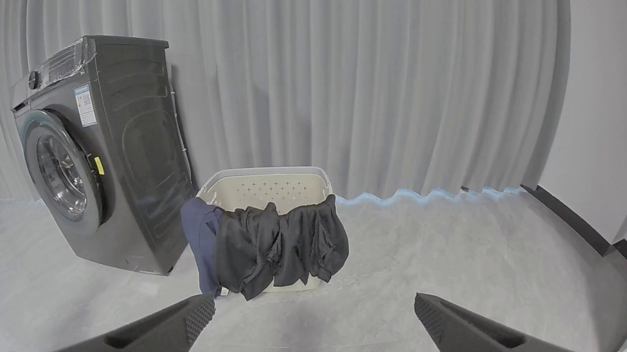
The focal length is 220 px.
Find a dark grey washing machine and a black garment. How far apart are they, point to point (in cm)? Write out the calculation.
Dark grey washing machine: pixel (122, 89), depth ≈ 49.3 cm
Black garment: pixel (262, 247), depth ≈ 51.8 cm
Difference across the image ≈ 62.3 cm
Depth difference = 51.8 - 49.3 = 2.5 cm
Straight-line distance = sqrt(difference across the image^2 + depth difference^2) = sqrt(62.3^2 + 2.5^2) = 62.4 cm
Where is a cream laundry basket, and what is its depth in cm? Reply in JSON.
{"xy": [293, 187], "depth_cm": 77.1}
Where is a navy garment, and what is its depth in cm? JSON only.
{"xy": [200, 218], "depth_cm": 49.8}
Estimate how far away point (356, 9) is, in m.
0.747
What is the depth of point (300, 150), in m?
1.062
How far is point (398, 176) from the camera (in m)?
1.128
